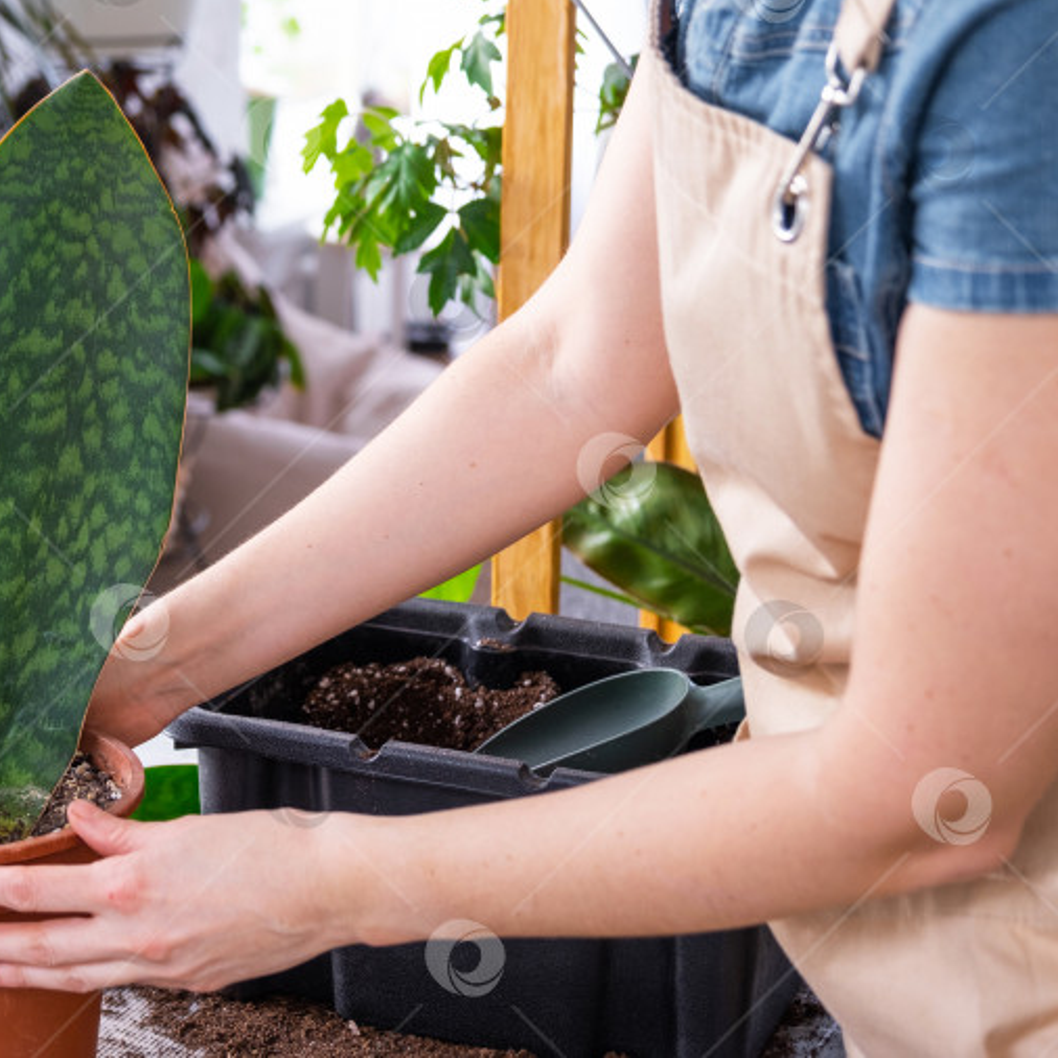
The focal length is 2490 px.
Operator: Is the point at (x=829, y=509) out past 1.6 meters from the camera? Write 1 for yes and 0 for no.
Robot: 0
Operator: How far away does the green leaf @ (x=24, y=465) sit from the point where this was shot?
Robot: 1.034 meters
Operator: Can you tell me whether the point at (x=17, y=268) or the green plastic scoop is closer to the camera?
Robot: The point at (x=17, y=268)
